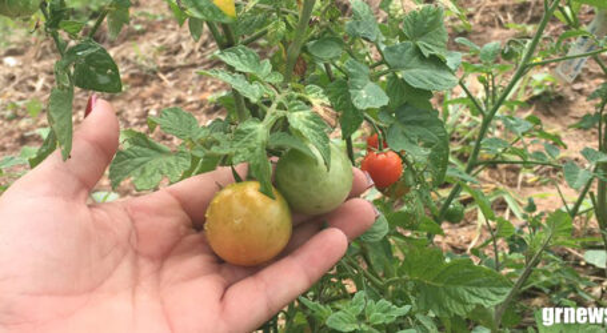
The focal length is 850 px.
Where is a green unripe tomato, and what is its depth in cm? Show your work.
Position in the image: (314, 180)
Edge pixels: (276, 181), (351, 180)
Apparent size = √((351 - 276)² + (181 - 180)²) = 75 px
True size ≈ 3.6 cm
Depth = focal length · true size / apparent size = 850 · 3.6 / 75 = 40.8 cm
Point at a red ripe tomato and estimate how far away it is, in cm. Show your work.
Position in the image: (383, 168)
Edge pixels: (363, 160), (402, 173)
Apparent size = √((402 - 363)² + (173 - 160)²) = 41 px
True size ≈ 2.2 cm
Depth = focal length · true size / apparent size = 850 · 2.2 / 41 = 45.6 cm
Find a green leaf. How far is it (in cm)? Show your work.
Position in the image: (452, 283)
Edge pixels: (403, 268), (504, 297)
Apparent size = √((504 - 403)² + (297 - 268)²) = 105 px
True size ≈ 5.3 cm
Depth = focal length · true size / apparent size = 850 · 5.3 / 105 = 42.9 cm
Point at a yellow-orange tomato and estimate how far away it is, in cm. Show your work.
Position in the image: (247, 224)
Edge pixels: (207, 217), (291, 231)
Apparent size = √((291 - 207)² + (231 - 217)²) = 85 px
True size ≈ 4.0 cm
Depth = focal length · true size / apparent size = 850 · 4.0 / 85 = 40.0 cm
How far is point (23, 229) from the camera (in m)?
0.409
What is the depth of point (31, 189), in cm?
41.5
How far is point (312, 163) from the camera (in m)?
0.400
